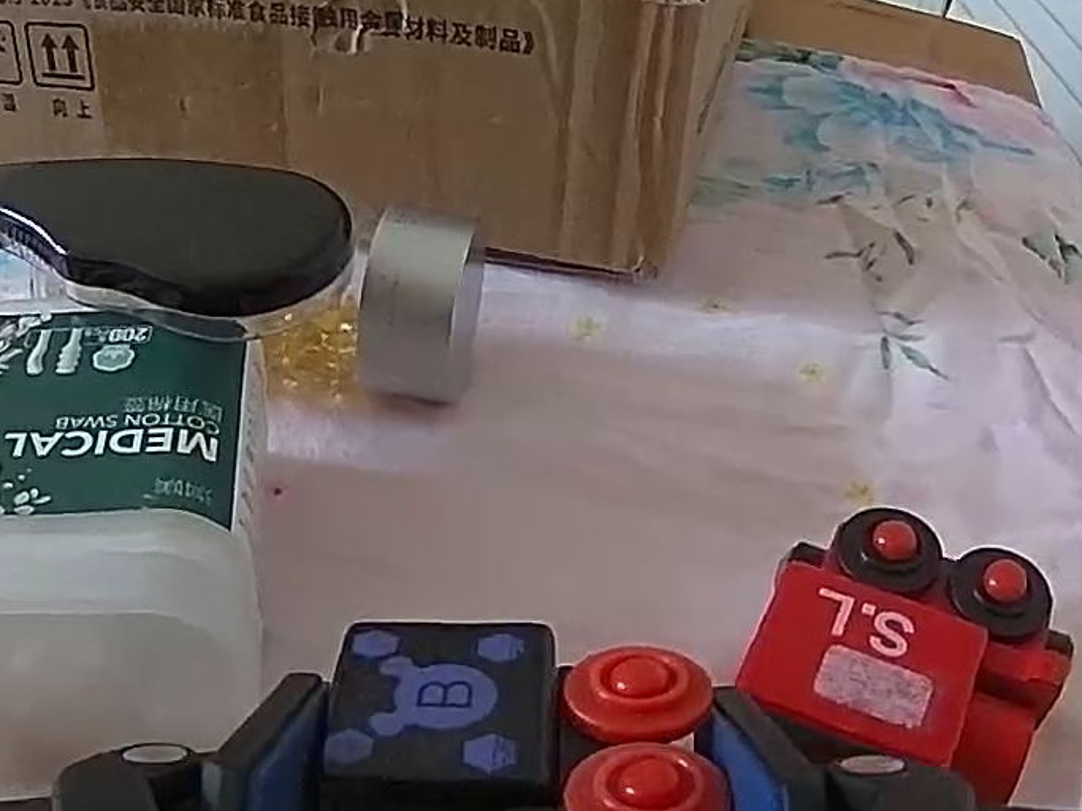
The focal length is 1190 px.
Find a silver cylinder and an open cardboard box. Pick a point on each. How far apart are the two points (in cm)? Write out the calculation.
Silver cylinder: at (420, 323), depth ≈ 23.1 cm
Open cardboard box: at (306, 48), depth ≈ 26.7 cm
Offset in the image plane ≈ 7.6 cm
Depth offset = 26.7 - 23.1 = 3.6 cm
Straight-line distance = √(offset in the image plane² + depth offset²) = √(7.6² + 3.6²) = 8.4 cm
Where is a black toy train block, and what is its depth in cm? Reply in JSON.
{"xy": [447, 738], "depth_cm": 12.6}
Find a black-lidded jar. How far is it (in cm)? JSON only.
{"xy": [151, 236], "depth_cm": 20.2}
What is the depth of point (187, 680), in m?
0.164
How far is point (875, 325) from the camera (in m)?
0.285
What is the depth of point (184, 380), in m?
0.194
